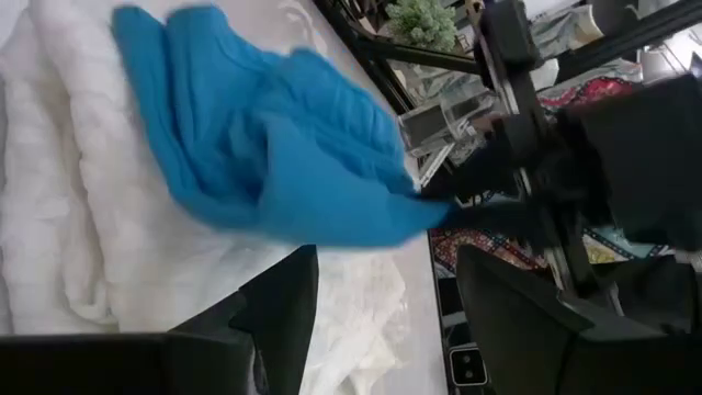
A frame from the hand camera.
Need the farther of the spot at [184, 362] and the spot at [473, 372] from the camera. the spot at [473, 372]
Distance from camera to the spot at [607, 151]: does it exceed 30 cm? no
What's the camera's distance to the spot at [490, 373]? ~8.6 cm
